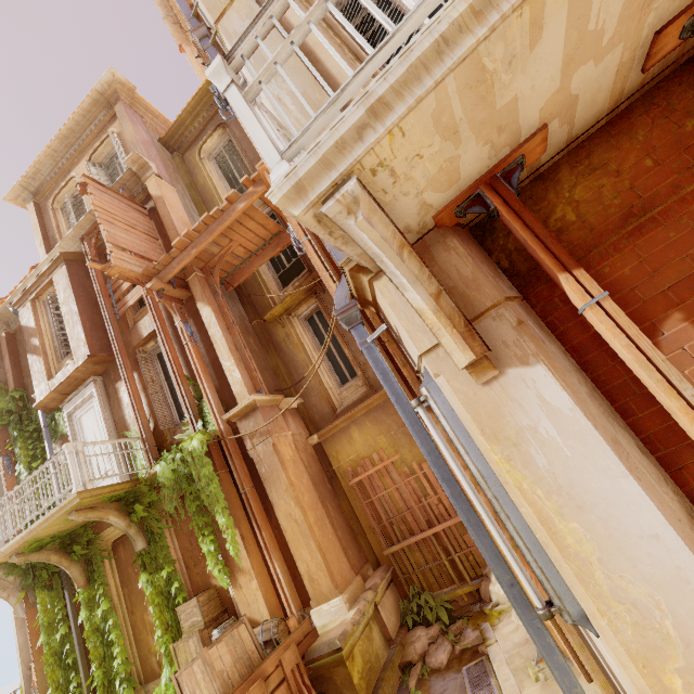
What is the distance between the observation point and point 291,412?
8.92m

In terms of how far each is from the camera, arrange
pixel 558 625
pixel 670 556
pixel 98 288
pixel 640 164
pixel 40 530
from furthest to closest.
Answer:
pixel 98 288, pixel 40 530, pixel 558 625, pixel 640 164, pixel 670 556

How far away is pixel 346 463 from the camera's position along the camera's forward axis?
8.51 m

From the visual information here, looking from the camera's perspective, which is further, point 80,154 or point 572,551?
point 80,154

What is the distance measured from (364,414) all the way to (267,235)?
5.48m

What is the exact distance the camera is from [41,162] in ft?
40.8

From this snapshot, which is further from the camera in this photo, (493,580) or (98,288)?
(98,288)

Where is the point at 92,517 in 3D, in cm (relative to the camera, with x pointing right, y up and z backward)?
(-561, -377, -766)

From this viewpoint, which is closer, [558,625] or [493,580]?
[558,625]

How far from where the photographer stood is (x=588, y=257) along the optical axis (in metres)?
2.42

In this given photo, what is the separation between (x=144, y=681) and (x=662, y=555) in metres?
11.3

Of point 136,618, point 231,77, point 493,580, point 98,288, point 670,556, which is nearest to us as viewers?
point 670,556

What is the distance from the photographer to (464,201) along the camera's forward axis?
2.36 metres

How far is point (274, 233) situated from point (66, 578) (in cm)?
1068

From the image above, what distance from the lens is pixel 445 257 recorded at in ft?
8.16

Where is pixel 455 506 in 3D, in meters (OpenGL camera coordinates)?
(0.80, -1.17, -2.55)

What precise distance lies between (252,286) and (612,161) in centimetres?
966

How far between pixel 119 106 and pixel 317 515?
14.1 meters

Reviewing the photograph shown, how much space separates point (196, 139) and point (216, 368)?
9.30 m

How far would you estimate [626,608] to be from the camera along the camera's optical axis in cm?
187

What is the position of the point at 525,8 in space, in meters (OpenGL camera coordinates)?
(0.72, 1.37, -1.40)

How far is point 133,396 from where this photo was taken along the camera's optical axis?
30.5 ft

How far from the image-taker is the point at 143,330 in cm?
996
